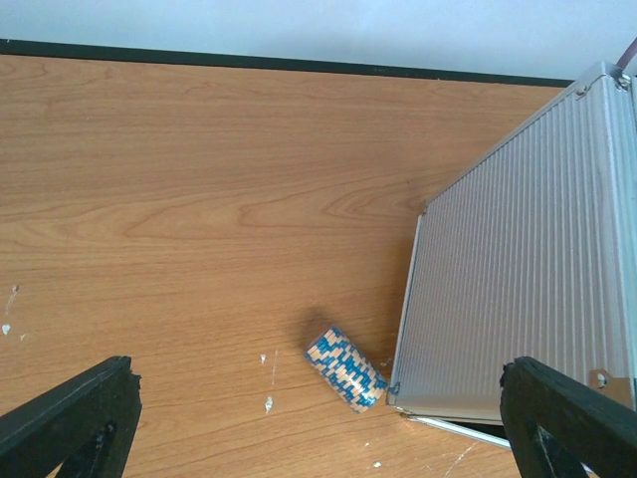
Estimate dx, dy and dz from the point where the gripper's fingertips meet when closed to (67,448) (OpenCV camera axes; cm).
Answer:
(-4.6, 0.2, -2.6)

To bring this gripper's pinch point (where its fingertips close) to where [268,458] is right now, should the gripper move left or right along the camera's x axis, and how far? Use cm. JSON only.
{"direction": "left", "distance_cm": 4.0}

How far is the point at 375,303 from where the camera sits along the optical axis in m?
0.397

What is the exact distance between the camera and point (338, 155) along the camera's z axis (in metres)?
0.457

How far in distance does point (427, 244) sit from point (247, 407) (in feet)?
0.682

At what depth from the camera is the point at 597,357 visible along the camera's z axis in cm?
16.0

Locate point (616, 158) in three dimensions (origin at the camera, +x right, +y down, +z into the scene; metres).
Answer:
(0.149, -0.040, 0.190)

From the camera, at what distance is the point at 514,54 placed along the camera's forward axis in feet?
1.934

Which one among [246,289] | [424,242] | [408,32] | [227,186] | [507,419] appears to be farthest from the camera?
[408,32]

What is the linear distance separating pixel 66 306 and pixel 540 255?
353mm

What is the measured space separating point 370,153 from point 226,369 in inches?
11.52

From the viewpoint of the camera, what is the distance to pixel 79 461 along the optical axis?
0.258 ft

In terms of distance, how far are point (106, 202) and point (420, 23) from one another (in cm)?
43.9

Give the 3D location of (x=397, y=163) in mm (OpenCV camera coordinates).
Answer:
(100, -93, 475)

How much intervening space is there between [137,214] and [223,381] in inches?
6.90

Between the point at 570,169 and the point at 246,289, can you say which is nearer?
the point at 570,169

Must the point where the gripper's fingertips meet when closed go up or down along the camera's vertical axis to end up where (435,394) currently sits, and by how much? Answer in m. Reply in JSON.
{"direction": "down", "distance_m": 0.067}

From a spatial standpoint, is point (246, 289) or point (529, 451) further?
point (246, 289)

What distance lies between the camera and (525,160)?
0.807 feet

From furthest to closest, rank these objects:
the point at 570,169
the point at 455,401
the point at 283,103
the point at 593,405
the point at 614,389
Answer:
1. the point at 283,103
2. the point at 455,401
3. the point at 570,169
4. the point at 614,389
5. the point at 593,405

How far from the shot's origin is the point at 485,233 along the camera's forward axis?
26.0cm

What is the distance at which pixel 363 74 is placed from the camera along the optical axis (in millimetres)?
527

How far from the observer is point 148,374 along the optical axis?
320mm

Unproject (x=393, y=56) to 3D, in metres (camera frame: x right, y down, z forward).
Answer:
(0.111, -0.261, 0.550)

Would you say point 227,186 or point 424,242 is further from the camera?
point 227,186

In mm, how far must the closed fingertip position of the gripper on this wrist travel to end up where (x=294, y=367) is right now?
269

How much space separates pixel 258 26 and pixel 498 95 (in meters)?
0.361
